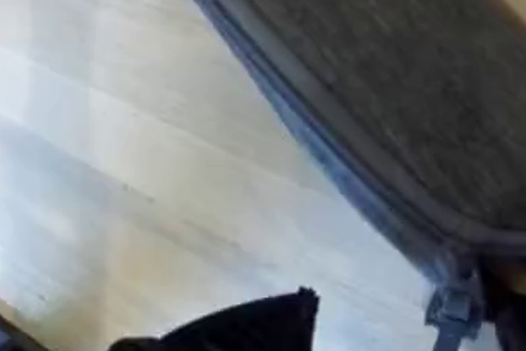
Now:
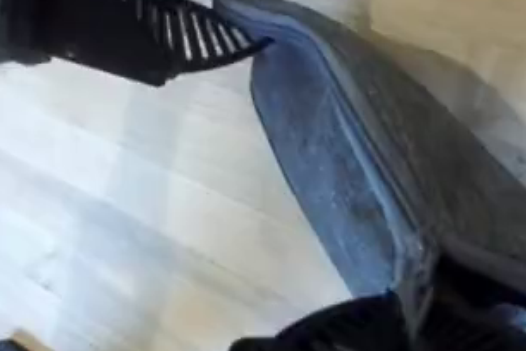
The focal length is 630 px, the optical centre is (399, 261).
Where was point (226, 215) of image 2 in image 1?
[160, 143]
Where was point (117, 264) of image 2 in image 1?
[53, 204]
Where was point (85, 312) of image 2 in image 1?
[29, 260]
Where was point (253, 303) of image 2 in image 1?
[203, 251]
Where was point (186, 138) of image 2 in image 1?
[104, 45]
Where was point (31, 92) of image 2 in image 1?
out of view
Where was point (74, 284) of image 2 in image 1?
[13, 228]
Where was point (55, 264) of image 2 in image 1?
out of view
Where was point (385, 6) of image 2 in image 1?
out of view
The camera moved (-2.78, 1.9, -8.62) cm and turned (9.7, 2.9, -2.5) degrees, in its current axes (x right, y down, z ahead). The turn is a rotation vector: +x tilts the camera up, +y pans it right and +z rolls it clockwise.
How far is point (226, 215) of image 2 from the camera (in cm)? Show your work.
Same point in image 1: (160, 143)
Lens distortion: small
Corrected for the turn = (160, 143) rotated by (-9.7, -2.9, 2.5) degrees = (131, 239)
Parallax in x = 131 - 226 = -95 px
Pixels from centre = 131 - 399 = -268 px
Depth = (focal length * move right - pixels from centre * move ahead) / parallax = (630 * (-2.78) - (-268) * (-8.62)) / (-95) = (-1751.4 - 2310.16) / (-95) = -4061.56 / (-95) = 42.8 cm
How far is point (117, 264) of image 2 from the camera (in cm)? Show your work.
Same point in image 1: (53, 204)
Lens distortion: small
Corrected for the turn = (53, 204) rotated by (-9.7, -2.9, 2.5) degrees = (12, 295)
Parallax in x = 12 - 117 = -105 px
Pixels from centre = 12 - 399 = -387 px
Depth = (focal length * move right - pixels from centre * move ahead) / parallax = (630 * (-2.78) - (-387) * (-8.62)) / (-105) = (-1751.4 - 3335.94) / (-105) = -5087.34 / (-105) = 48.5 cm
